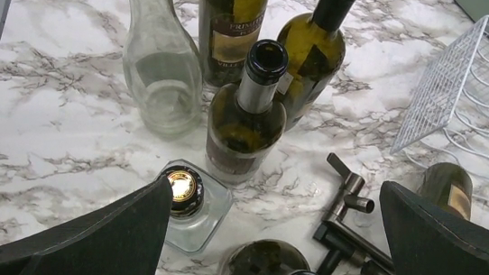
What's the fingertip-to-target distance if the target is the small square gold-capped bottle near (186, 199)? Approximately 0.083 m.
